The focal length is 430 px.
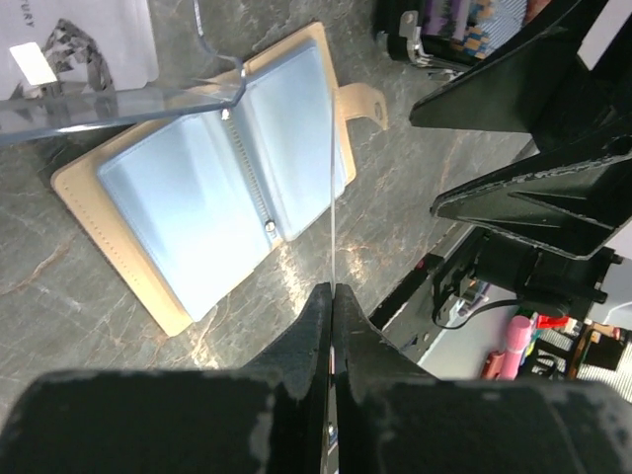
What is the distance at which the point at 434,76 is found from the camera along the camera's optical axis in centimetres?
33.1

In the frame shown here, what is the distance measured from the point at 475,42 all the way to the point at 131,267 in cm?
25.7

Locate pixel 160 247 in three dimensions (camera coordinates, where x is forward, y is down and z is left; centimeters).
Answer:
(20.1, 0.5, 7.1)

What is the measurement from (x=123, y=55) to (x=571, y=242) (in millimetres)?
213

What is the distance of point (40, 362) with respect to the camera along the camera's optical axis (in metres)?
0.18

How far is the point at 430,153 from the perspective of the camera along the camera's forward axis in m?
0.38

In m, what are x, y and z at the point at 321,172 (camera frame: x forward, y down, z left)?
(0.261, -0.039, -0.004)

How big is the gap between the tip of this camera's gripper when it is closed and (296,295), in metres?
0.15

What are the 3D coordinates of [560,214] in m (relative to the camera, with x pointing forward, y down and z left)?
(0.199, -0.011, -0.118)

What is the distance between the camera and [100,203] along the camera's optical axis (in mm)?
181

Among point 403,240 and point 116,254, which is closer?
point 116,254

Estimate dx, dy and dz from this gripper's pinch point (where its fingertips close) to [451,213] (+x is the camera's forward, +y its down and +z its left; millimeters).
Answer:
(52, -30, -59)

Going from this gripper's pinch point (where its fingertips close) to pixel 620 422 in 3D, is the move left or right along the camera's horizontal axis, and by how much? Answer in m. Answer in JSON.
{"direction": "right", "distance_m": 0.016}

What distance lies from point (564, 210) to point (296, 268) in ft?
0.54

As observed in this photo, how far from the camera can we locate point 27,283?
0.561ft

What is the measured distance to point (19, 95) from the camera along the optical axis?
146 millimetres

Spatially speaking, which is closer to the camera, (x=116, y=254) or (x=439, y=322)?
(x=116, y=254)

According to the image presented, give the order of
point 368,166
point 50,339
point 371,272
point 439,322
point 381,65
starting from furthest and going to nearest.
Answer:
point 439,322
point 371,272
point 368,166
point 381,65
point 50,339

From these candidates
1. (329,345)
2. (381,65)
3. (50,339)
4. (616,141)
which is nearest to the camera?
(329,345)

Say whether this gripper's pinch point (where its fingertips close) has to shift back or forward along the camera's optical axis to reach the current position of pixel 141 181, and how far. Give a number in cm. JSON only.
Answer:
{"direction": "forward", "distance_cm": 3.6}

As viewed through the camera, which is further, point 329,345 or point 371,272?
point 371,272

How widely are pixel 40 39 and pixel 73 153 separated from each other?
0.133 feet

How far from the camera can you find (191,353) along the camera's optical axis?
245 millimetres

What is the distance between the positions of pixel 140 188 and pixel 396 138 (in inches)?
8.15

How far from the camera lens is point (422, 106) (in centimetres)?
23.9

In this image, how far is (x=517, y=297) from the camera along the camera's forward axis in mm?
476

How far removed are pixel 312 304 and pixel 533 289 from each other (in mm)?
417
